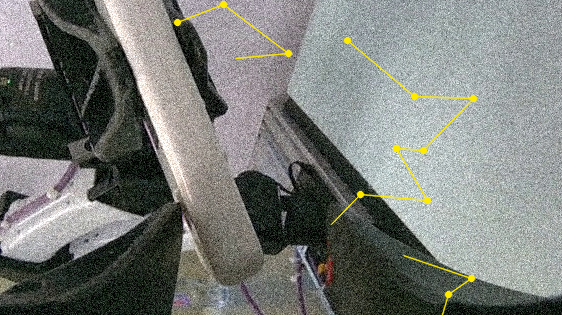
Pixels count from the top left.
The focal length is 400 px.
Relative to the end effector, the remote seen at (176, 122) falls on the left.
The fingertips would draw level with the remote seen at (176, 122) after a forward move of 0.2 inches.
